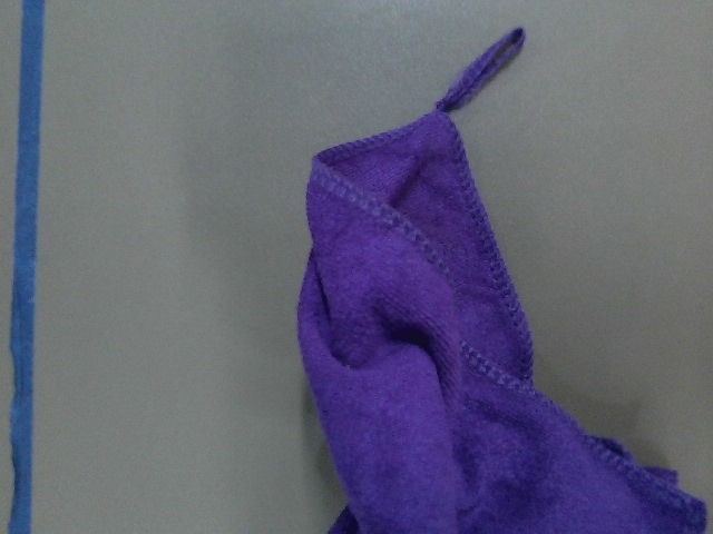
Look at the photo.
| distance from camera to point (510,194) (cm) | 21.1 |
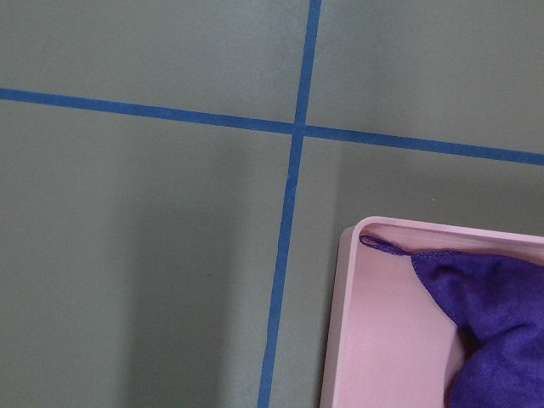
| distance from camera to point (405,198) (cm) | 35.0 |
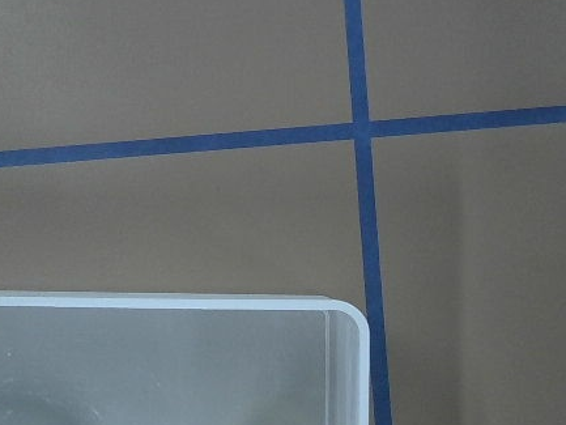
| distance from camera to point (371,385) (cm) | 36.0 |
